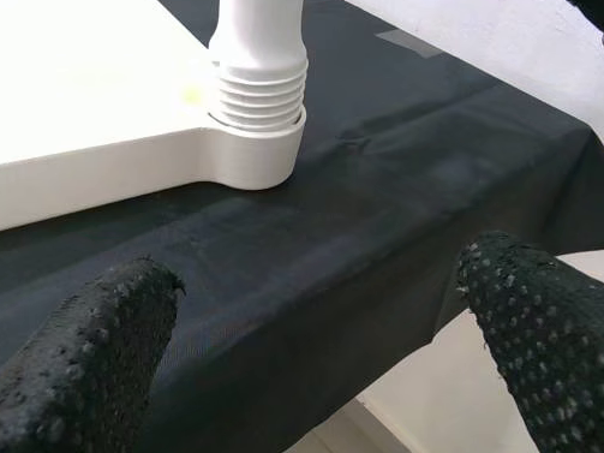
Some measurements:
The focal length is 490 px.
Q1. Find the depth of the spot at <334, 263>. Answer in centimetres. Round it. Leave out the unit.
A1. 27

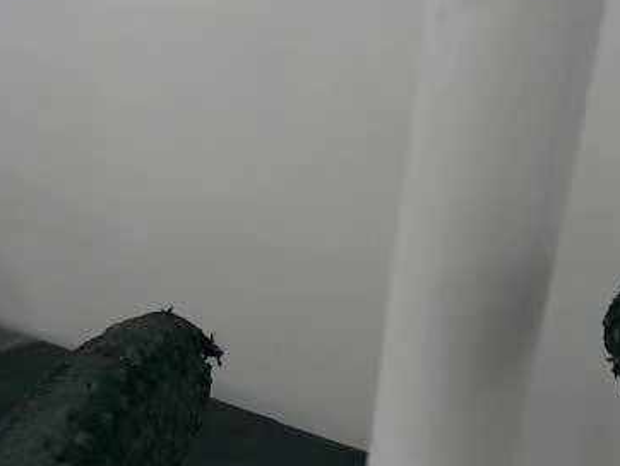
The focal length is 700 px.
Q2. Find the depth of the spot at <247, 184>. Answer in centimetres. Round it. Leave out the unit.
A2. 56

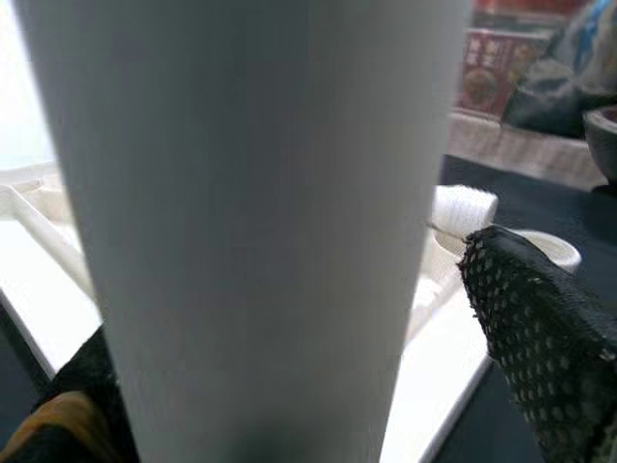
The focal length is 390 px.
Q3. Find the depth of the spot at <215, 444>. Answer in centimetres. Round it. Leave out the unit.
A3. 6

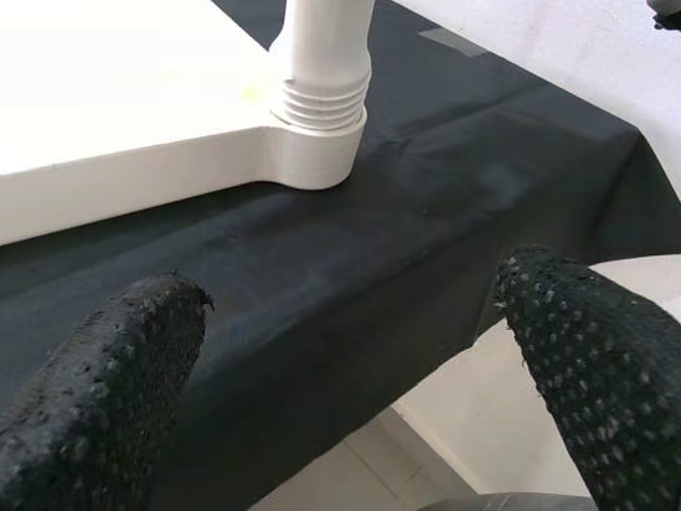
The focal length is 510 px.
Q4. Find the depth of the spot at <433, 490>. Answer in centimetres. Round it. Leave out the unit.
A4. 85

